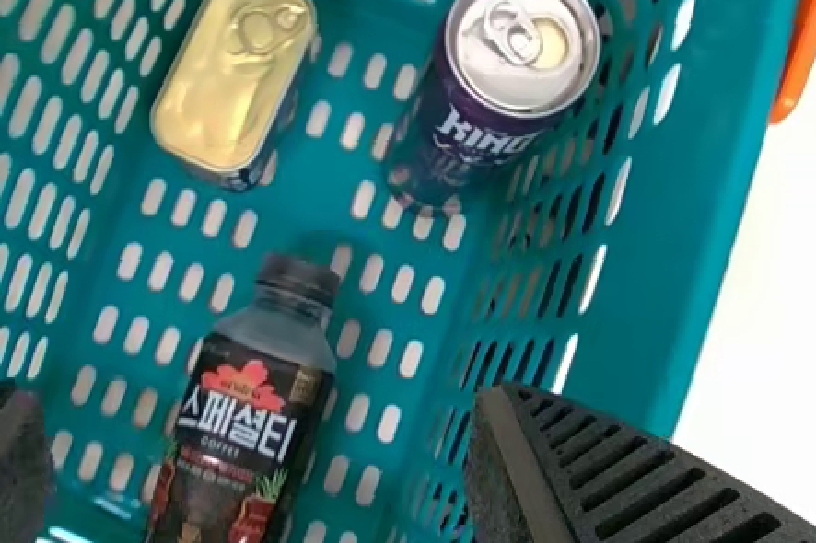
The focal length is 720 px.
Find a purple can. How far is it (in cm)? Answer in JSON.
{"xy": [459, 127], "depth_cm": 26.9}
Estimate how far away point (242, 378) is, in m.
0.32
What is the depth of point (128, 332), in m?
0.40
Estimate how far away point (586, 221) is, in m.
0.28
